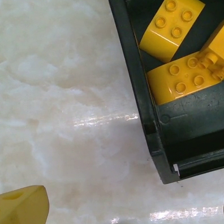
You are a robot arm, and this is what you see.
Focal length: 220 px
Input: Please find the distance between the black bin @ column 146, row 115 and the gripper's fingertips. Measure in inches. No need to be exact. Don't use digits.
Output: two inches
